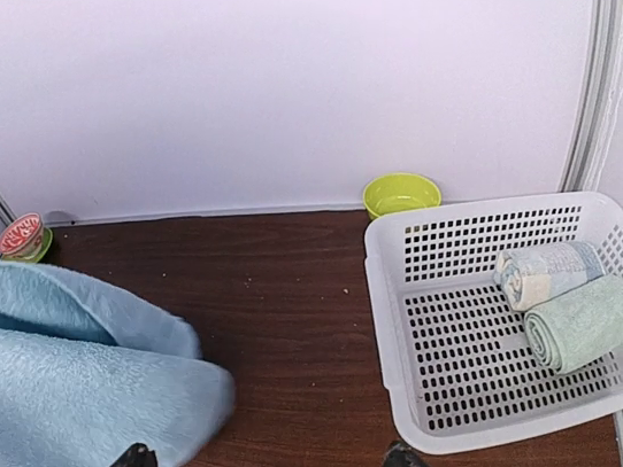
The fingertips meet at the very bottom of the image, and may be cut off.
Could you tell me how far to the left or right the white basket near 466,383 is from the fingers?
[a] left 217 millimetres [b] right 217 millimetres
[b]
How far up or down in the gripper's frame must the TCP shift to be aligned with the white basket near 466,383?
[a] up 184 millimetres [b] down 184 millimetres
[b]
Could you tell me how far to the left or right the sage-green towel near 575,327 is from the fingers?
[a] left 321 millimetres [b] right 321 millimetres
[b]
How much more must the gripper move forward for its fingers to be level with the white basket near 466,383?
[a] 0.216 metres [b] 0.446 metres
[a]
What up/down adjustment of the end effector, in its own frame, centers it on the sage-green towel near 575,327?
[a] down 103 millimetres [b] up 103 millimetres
[a]
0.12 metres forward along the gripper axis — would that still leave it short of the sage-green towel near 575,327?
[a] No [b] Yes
[b]
